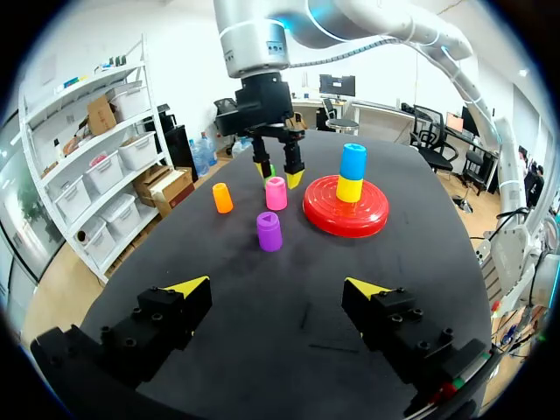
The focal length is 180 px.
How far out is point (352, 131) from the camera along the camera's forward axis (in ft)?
5.477

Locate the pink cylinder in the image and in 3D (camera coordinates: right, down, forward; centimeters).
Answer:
(275, 193), at (-2.0, -3.7, 34.0)

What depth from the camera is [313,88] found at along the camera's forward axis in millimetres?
2222

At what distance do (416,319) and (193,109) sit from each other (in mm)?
2715

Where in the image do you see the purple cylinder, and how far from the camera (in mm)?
(269, 232), 261 mm

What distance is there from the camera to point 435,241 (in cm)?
26.5

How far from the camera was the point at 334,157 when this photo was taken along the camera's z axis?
57.5 cm

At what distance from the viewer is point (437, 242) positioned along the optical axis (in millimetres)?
261

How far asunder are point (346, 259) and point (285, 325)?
13.3 centimetres

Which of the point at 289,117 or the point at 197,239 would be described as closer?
the point at 289,117

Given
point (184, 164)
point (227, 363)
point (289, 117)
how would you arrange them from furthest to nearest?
point (184, 164), point (289, 117), point (227, 363)

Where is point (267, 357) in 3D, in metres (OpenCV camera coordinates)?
(-0.021, 0.159, 0.158)

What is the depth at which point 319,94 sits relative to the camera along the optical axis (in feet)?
7.294

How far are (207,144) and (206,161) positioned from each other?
0.714 feet

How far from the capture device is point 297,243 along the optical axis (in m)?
0.295

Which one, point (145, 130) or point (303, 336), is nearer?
point (303, 336)

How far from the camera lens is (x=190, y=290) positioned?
0.278ft

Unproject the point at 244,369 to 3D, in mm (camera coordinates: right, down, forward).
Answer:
(-45, 172, 145)

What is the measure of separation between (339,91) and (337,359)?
2592 millimetres
